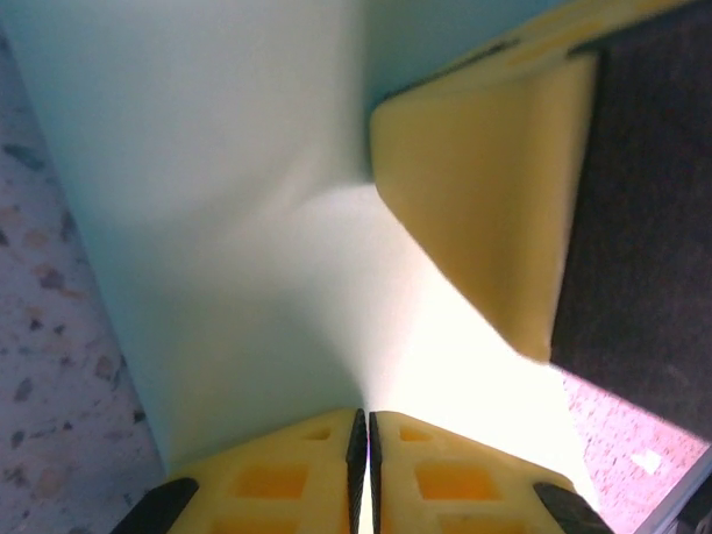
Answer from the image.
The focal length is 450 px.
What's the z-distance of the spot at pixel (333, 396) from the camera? About 8.7cm.
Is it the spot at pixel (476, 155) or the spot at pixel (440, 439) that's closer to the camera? The spot at pixel (476, 155).
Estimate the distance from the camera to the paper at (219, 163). About 6.1cm.
